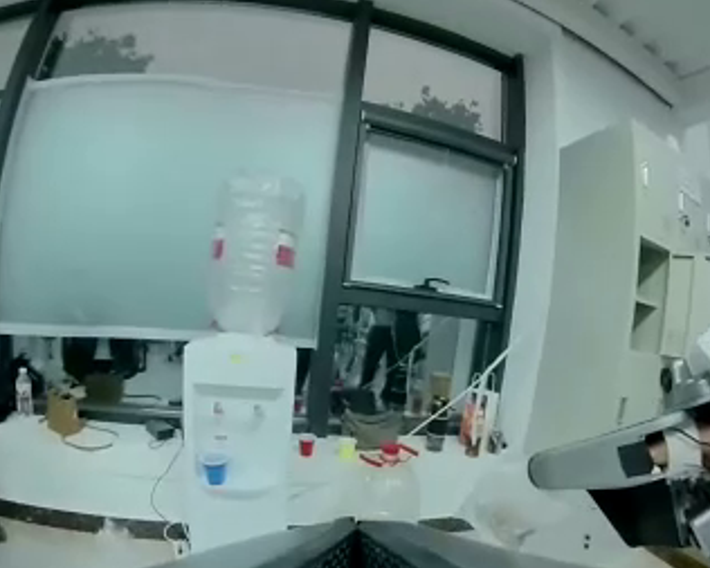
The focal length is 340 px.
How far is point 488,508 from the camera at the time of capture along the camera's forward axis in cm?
20.6

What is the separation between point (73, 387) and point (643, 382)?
2.56 meters

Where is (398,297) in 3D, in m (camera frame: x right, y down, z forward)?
(0.206, 0.060, 1.597)

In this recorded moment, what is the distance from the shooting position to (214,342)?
87.1cm

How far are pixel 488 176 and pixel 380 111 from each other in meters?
0.67

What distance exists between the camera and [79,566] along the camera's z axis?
730 millimetres

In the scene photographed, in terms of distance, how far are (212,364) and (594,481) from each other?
0.86 metres

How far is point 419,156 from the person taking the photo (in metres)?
1.73

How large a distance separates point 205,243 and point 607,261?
1673 mm

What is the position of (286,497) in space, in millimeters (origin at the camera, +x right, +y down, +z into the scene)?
(-206, 622, 856)

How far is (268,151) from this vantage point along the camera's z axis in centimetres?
156.9

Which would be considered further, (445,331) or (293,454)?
(445,331)

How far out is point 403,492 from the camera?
3.306 ft

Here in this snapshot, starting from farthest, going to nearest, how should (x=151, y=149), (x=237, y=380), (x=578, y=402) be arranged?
1. (x=151, y=149)
2. (x=578, y=402)
3. (x=237, y=380)

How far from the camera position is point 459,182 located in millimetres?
1778

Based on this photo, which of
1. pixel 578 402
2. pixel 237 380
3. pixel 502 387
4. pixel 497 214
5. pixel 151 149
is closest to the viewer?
pixel 237 380

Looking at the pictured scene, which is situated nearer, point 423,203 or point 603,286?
point 603,286

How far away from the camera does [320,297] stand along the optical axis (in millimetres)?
1533

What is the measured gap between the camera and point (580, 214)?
4.434ft

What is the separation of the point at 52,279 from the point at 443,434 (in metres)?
2.01

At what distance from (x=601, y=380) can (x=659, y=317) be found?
16.01 inches

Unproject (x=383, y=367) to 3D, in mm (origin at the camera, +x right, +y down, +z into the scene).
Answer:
(142, 411, 1650)

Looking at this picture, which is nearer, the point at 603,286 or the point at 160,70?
the point at 603,286
